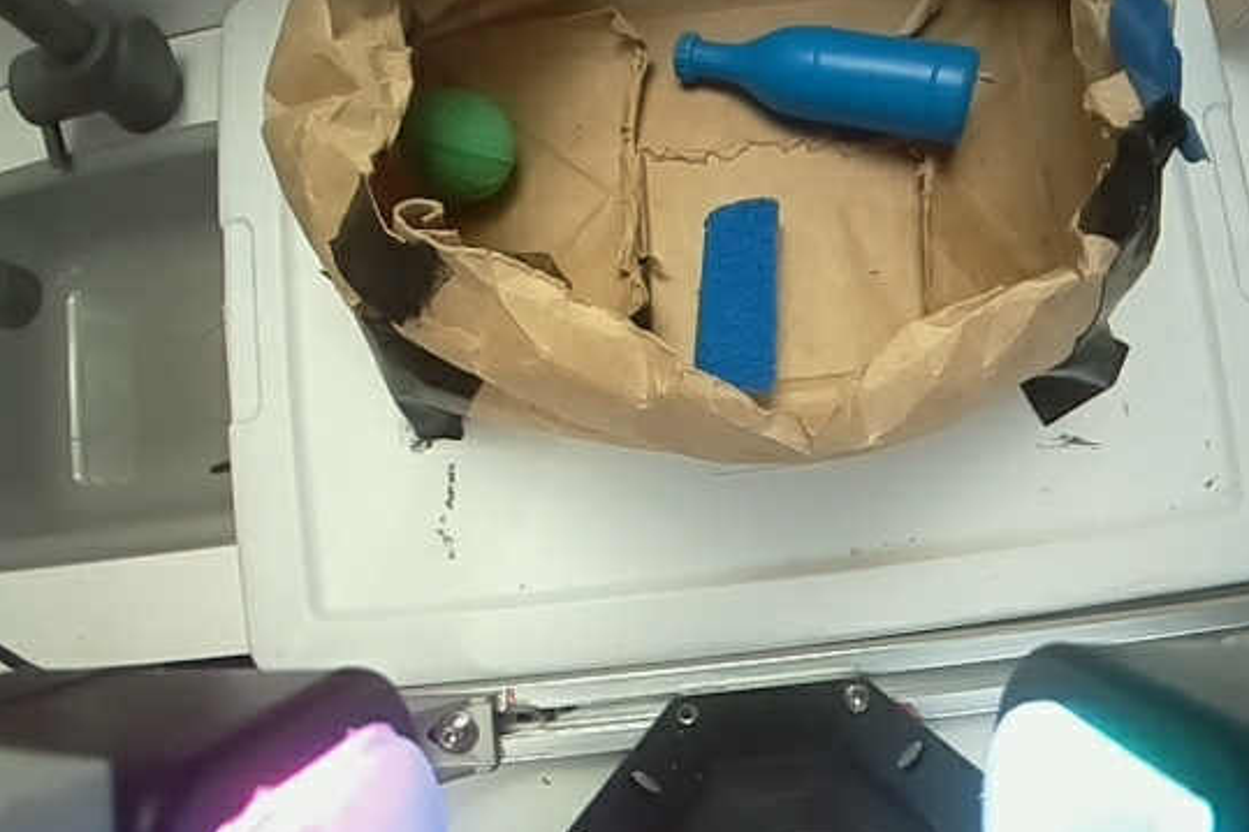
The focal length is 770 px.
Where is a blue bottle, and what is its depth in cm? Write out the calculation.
Pixel: (821, 75)
Opposite edges: (674, 52), (969, 97)
Span in the image = √((969 - 674)² + (97 - 52)²) = 298 px
Actual span ≈ 10.9 cm
Distance from the camera = focal length · actual span / span in the image = 770 · 10.9 / 298 = 28.2 cm
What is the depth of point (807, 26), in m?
0.27
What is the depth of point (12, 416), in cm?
35.3
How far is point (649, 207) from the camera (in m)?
0.29
